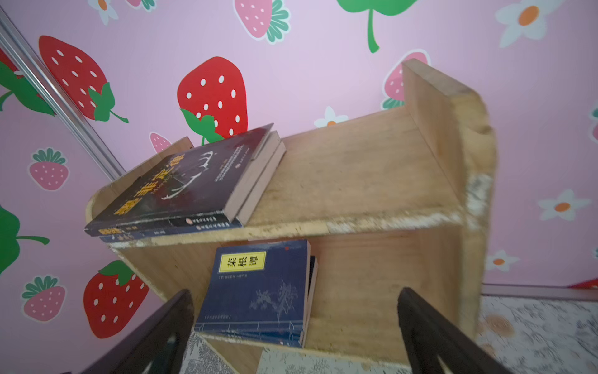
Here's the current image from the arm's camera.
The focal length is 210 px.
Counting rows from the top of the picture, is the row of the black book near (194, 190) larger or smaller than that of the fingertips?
smaller
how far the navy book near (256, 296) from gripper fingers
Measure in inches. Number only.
10.8
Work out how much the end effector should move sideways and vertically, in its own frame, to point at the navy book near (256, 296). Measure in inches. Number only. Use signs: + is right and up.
-2.5, -8.3
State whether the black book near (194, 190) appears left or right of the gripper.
left
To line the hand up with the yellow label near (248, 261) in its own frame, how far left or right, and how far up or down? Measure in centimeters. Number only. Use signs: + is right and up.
-8.9, -20.1
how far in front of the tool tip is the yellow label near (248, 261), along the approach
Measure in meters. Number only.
0.220
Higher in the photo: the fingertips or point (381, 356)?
the fingertips
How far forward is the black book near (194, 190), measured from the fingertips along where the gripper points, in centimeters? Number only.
12.6
